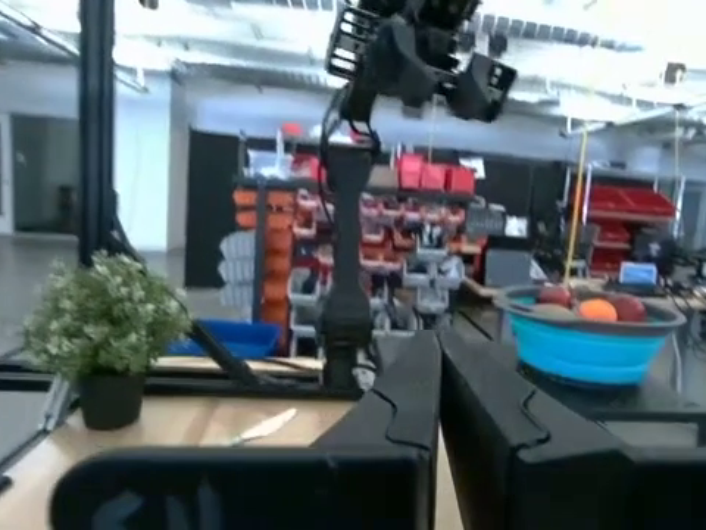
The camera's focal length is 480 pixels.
Between the bushy green plant at (108,315) and the blue bowl at (592,337), the one that comes first in depth is the blue bowl.
The distance from the camera to the surface at (594,105) is sixteen feet.
Judging by eye, the surface at (380,236) is eight feet from the camera.
Taking depth into account, the blue bowl at (592,337) and the bushy green plant at (108,315) are two feet apart.
From where the picture was taken, the surface at (269,342) is about eight feet away.
Along the viewing axis, the surface at (565,209) lies beyond the surface at (528,41) by three feet.
